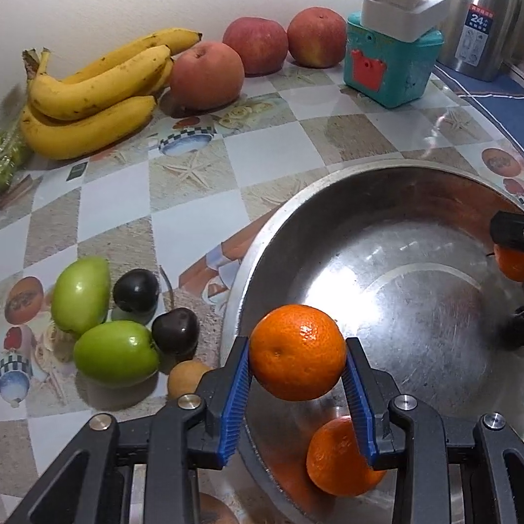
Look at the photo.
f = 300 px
The tangerine @ (297,346) stays put; if you carried the small tan round fruit @ (185,377) there, would you move it right or left across the image?

right

The tangerine @ (297,346) narrower than 1 cm?

no

